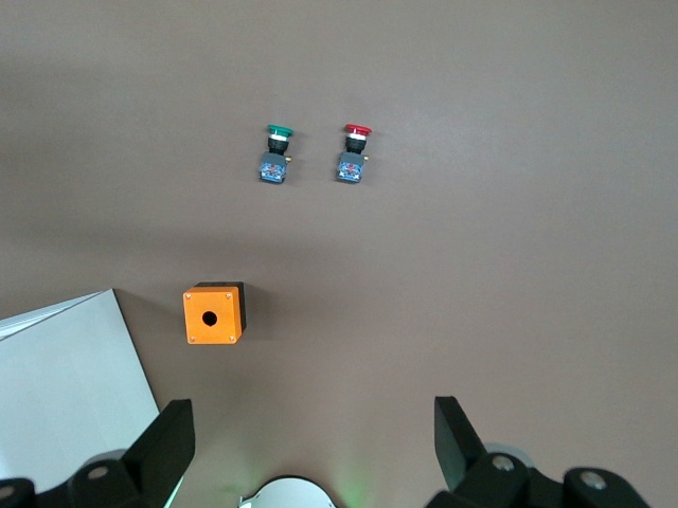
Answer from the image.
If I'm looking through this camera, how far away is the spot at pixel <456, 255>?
24.6 inches

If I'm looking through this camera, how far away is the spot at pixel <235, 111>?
23.4 inches

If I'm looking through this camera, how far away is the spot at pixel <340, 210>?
24.3 inches

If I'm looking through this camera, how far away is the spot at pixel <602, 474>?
3.7 inches

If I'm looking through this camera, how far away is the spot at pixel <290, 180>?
24.0 inches

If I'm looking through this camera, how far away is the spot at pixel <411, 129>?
23.3 inches

